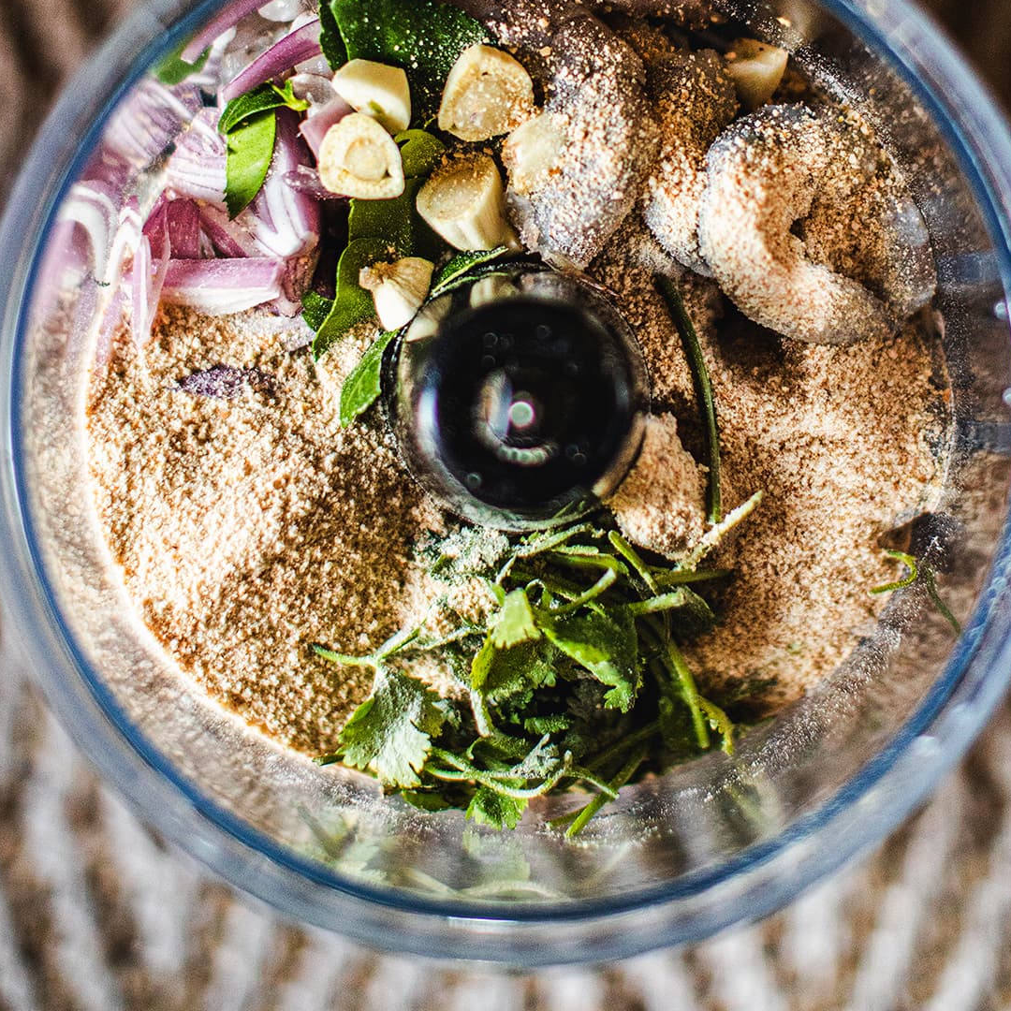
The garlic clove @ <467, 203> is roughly 0.6 in across.
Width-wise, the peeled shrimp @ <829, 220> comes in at 1.6 in.
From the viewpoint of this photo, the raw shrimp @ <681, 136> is 14.1 in away.
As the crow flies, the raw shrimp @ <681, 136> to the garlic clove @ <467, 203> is 1.7 in.
